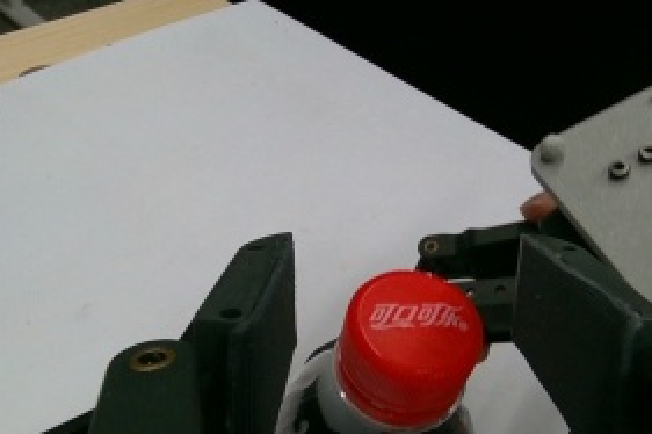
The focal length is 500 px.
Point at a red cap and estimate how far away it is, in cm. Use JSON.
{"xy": [409, 344], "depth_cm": 10.2}
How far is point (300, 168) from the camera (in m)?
0.414
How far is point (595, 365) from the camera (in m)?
0.083
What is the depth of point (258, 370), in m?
0.082
